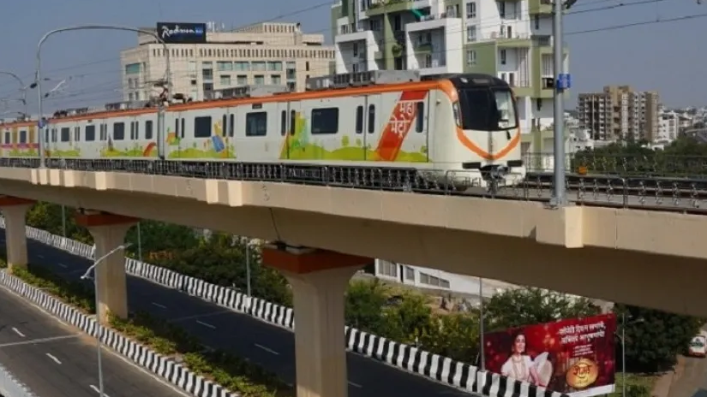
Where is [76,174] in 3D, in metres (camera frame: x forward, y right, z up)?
(34.35, -10.76, 0.92)

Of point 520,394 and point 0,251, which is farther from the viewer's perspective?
point 0,251

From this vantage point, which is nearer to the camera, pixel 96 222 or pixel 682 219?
pixel 682 219

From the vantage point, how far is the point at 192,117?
32.4m

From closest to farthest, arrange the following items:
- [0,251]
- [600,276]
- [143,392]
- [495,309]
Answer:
[600,276] → [143,392] → [495,309] → [0,251]

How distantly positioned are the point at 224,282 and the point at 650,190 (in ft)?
129

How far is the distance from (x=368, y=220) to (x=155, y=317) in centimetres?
2111

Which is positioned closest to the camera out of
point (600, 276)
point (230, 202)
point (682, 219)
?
point (682, 219)

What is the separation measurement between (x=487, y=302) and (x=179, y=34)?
22908mm

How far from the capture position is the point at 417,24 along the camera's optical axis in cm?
5839

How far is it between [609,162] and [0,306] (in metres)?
35.9

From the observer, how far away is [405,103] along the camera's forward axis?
72.2 ft

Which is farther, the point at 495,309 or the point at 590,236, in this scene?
the point at 495,309

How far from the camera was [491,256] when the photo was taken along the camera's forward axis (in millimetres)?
18095

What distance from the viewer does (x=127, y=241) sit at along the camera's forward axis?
203 ft

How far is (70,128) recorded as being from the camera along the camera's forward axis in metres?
45.5

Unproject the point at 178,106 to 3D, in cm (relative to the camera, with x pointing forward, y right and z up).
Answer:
(3345, -656, 346)

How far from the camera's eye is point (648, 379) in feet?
147

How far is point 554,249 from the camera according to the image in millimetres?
16805

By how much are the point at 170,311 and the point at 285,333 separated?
7.90m

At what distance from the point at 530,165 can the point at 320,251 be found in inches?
236

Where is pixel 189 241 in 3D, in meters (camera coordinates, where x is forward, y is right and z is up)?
(66.36, -12.19, -3.22)

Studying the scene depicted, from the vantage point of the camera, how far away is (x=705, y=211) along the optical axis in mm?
13879
